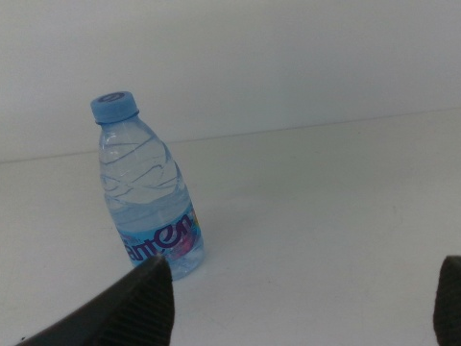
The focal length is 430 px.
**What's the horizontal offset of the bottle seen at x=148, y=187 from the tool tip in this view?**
Roughly 11.0 centimetres left for the bottle seen at x=148, y=187.

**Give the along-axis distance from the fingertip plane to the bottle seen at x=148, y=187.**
Approx. 21.4 centimetres.

